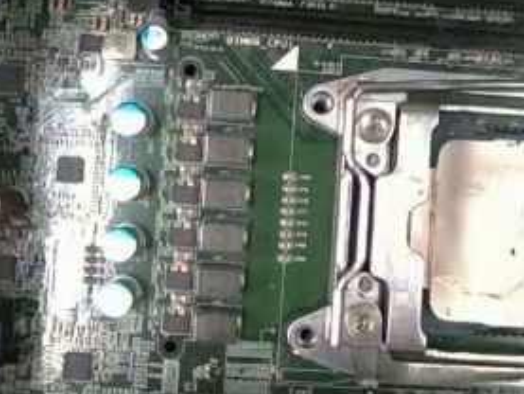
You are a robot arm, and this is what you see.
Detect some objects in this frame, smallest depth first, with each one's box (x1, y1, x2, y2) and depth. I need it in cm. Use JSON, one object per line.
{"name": "cylindrical capacitor", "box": [93, 277, 140, 318], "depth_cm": 17.2}
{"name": "cylindrical capacitor", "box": [100, 224, 146, 263], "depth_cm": 17.2}
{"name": "cylindrical capacitor", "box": [106, 165, 151, 203], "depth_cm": 17.3}
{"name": "cylindrical capacitor", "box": [112, 100, 155, 138], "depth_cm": 17.4}
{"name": "cylindrical capacitor", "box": [138, 17, 172, 61], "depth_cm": 17.5}

